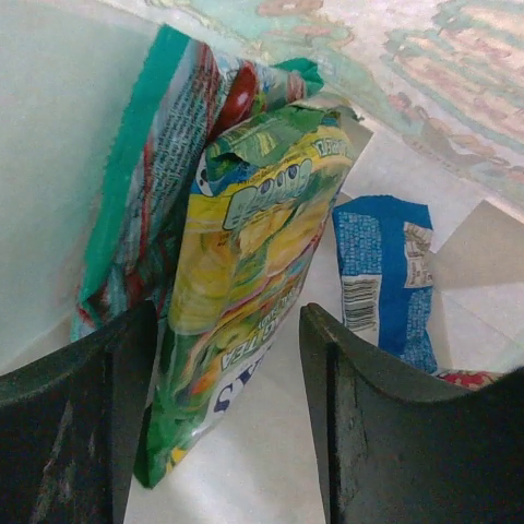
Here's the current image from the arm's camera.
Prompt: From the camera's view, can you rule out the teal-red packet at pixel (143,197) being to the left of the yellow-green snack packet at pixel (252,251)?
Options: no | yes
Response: no

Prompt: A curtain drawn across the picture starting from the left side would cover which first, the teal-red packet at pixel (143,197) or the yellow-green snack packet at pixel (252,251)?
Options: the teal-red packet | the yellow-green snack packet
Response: the teal-red packet

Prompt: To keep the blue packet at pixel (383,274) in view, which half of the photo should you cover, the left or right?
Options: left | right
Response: left

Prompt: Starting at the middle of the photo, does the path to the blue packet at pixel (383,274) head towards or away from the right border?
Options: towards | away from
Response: towards

